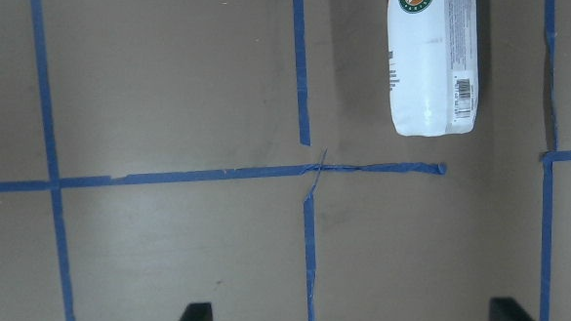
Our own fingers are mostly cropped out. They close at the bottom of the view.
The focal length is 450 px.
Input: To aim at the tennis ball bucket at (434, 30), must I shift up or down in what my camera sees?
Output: up
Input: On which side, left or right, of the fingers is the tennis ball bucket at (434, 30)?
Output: right
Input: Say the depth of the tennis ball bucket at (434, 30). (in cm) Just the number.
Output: 35.8
